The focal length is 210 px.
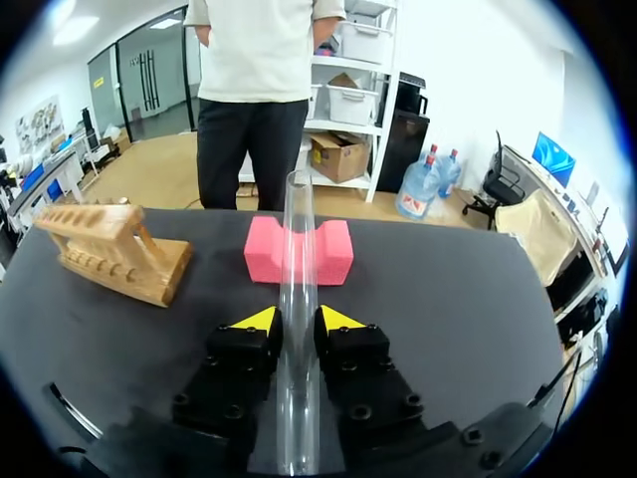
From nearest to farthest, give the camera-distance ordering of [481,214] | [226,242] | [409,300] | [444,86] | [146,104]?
[409,300], [226,242], [444,86], [481,214], [146,104]

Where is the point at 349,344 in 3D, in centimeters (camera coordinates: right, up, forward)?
(1.6, -4.1, 6.9)

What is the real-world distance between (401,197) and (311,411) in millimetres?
1521

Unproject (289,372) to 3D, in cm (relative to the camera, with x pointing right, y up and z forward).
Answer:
(-0.8, -7.0, 8.8)

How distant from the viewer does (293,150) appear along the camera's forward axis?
2.238ft

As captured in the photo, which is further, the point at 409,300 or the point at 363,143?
the point at 363,143

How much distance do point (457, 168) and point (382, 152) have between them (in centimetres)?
82.3

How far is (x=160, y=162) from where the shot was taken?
6.403 ft

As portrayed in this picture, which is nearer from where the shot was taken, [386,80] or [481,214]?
[386,80]

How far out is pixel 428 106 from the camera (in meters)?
1.298

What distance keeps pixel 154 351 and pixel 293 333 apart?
0.122 metres

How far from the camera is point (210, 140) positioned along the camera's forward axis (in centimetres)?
57.5

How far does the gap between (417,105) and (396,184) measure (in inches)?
26.70

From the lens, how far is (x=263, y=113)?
1.776 ft

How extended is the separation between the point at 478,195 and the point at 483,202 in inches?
13.22

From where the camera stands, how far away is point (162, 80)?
2.064 m

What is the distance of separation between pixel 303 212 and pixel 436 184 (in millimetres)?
1391

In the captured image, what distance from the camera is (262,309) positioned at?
0.513 ft

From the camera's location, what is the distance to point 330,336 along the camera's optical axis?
0.075 metres

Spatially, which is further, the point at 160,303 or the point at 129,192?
the point at 129,192

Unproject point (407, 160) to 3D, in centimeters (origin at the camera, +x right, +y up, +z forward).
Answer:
(77.5, 54.3, 140.1)

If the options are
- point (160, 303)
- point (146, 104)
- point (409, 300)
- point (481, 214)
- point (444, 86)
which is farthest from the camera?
point (146, 104)

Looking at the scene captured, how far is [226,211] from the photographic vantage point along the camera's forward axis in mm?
239
